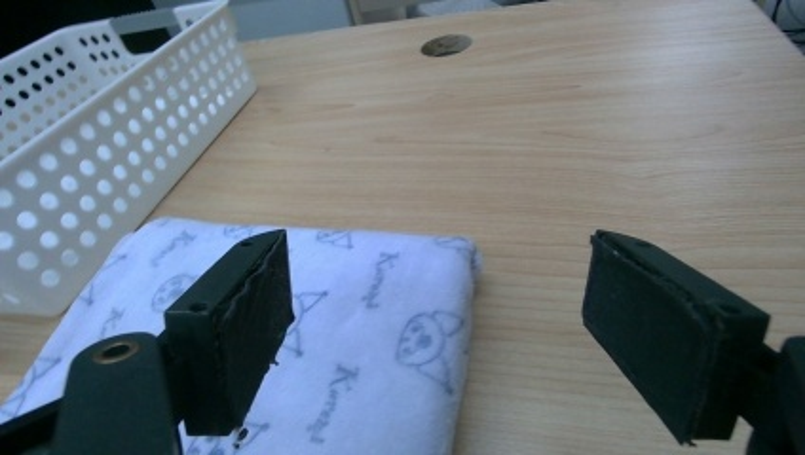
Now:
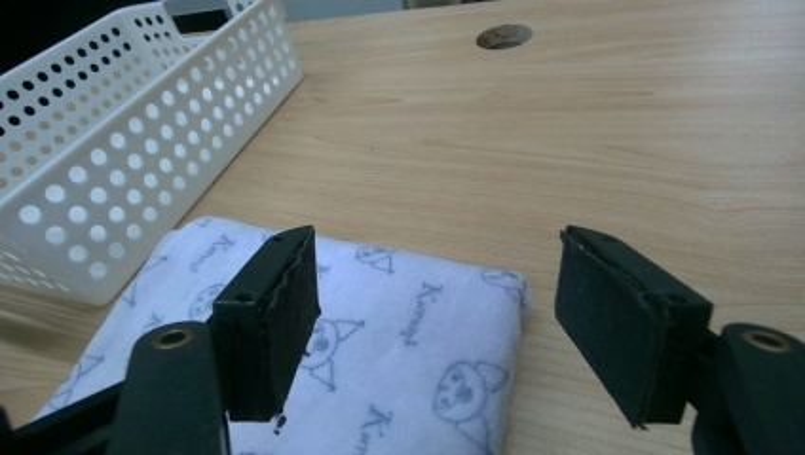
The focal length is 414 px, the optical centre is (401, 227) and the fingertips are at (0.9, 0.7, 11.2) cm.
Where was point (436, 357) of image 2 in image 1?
[397, 314]
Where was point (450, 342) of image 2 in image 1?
[409, 299]
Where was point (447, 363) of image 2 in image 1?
[406, 317]
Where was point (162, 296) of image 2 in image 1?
[122, 291]
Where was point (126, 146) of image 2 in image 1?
[77, 153]
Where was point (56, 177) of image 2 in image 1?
[3, 183]
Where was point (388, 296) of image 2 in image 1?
[348, 268]
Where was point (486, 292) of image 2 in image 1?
[440, 253]
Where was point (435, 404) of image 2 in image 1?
[398, 354]
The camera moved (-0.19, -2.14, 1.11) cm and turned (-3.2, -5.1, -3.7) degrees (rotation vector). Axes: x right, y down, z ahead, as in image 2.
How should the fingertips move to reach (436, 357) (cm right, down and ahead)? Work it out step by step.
Match in image 1: (397, 314)
Lens distortion: small
With the camera's turn undone = (397, 314) rotated by (3.2, 5.1, 3.7) degrees = (429, 291)
Disparity in y = 291 - 357 = -66 px
Pixels from centre = 291 - 227 = 64 px
Depth = (focal length * move down - pixels from centre * move ahead) / disparity = (414 * (-2.14) - 64 * 1.11) / (-66) = (-885.96 - 71.04) / (-66) = -957 / (-66) = 14.5 cm
Right of the camera = (x - centre x) * depth / focal length = (436 - 401) * 14.5 / 414 = 1.2 cm
Down from the camera = (y - centre y) * depth / focal length = (357 - 227) * 14.5 / 414 = 4.6 cm
From the fingertips = (right, down, depth) - fingertips = (1.2, 4.6, 14.5) - (0.9, 0.7, 11.2) = (0.3, 3.9, 3.3) cm
Between the fingers? no
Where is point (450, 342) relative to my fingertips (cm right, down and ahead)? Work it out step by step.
Match in image 1: (409, 299)
Lens distortion: small
With the camera's turn undone = (409, 299) rotated by (3.2, 5.1, 3.7) degrees = (442, 277)
Disparity in y = 277 - 342 = -65 px
Pixels from centre = 277 - 227 = 50 px
Depth = (focal length * move down - pixels from centre * move ahead) / disparity = (414 * (-2.14) - 50 * 1.11) / (-65) = (-885.96 - 55.5) / (-65) = -941.46 / (-65) = 14.5 cm
Right of the camera = (x - centre x) * depth / focal length = (450 - 401) * 14.5 / 414 = 1.7 cm
Down from the camera = (y - centre y) * depth / focal length = (342 - 227) * 14.5 / 414 = 4.0 cm
From the fingertips = (right, down, depth) - fingertips = (1.7, 4.0, 14.5) - (0.9, 0.7, 11.2) = (0.8, 3.3, 3.3) cm
Between the fingers? no
